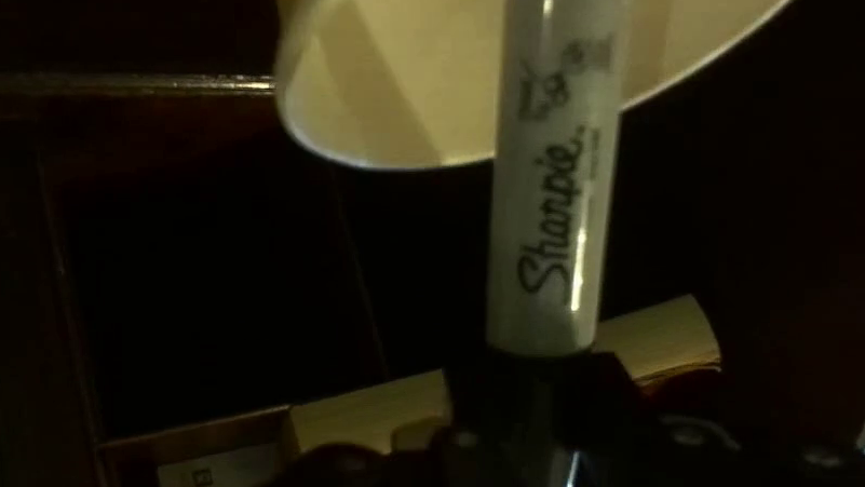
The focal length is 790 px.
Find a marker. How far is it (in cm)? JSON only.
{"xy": [557, 157], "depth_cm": 13.8}
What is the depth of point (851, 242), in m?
0.399
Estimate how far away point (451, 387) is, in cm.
15.6
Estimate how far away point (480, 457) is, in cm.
12.1
